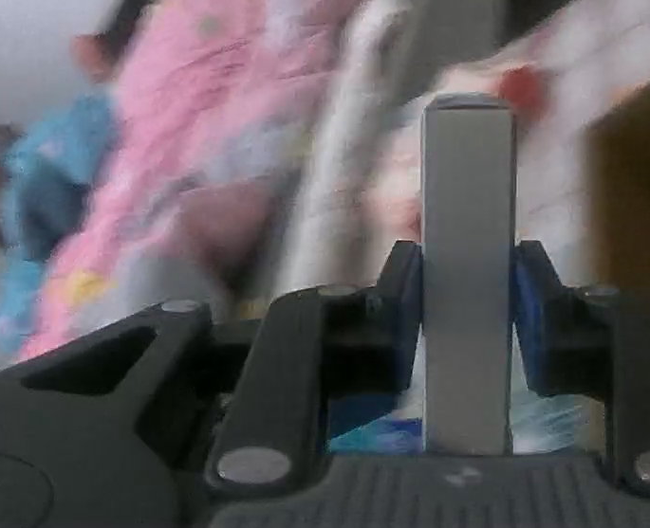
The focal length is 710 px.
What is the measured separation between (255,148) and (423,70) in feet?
0.91

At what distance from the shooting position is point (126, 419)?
0.07 meters

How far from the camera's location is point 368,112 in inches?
34.97

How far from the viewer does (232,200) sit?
0.94 metres

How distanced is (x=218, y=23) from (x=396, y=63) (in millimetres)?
732

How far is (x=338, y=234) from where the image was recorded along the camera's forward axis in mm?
768

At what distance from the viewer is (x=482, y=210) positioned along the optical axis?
0.12 m

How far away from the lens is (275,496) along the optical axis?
65 millimetres

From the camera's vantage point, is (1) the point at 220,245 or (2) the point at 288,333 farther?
(1) the point at 220,245

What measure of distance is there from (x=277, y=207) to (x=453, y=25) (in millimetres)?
464

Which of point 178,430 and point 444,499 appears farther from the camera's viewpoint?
point 178,430

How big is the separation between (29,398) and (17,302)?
237.6 centimetres

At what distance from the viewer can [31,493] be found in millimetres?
61

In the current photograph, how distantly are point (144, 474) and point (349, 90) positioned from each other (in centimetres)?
87.6

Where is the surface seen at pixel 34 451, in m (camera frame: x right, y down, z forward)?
(-0.030, 0.020, 0.066)

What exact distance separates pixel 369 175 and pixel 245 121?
0.29 metres

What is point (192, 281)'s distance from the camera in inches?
34.49

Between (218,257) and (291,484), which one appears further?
(218,257)

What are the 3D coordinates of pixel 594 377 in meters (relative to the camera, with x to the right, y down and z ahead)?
(0.035, 0.016, 0.088)

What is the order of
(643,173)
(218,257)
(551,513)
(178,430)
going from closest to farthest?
(551,513), (178,430), (643,173), (218,257)

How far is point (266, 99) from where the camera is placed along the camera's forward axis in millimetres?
1051

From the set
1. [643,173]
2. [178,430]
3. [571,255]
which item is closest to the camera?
[178,430]

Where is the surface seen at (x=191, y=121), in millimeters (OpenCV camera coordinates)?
(-300, -302, 1520)
